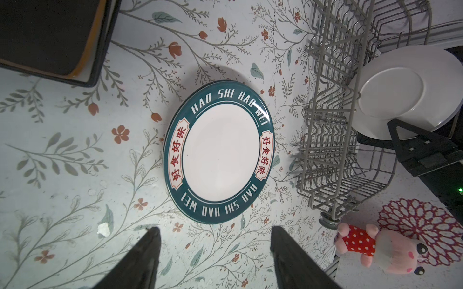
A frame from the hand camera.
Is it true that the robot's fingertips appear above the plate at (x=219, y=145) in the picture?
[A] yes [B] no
B
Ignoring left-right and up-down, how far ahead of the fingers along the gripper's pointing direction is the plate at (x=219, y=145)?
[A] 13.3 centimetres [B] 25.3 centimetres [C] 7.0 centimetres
A
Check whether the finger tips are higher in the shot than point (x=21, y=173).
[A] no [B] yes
A
